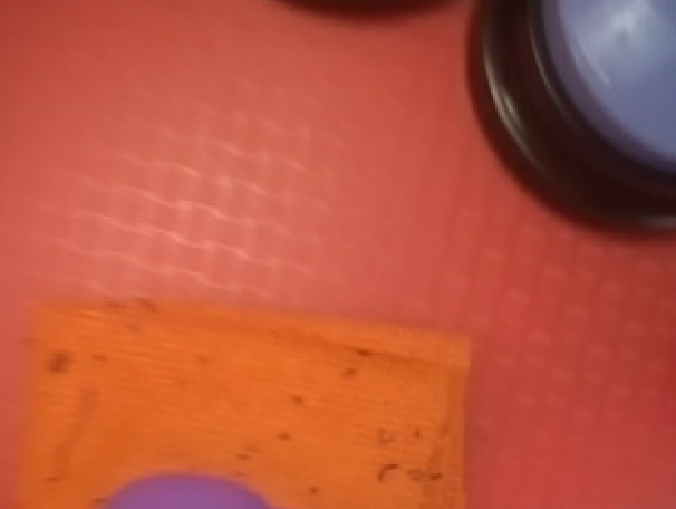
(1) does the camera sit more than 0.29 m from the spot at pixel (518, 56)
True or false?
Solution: false
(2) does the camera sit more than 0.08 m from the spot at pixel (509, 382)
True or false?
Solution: true
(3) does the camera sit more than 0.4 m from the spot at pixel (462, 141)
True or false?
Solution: false
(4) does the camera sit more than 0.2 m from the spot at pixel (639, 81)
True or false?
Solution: false
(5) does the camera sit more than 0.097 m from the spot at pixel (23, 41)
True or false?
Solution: true
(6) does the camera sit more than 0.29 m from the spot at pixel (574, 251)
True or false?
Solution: false
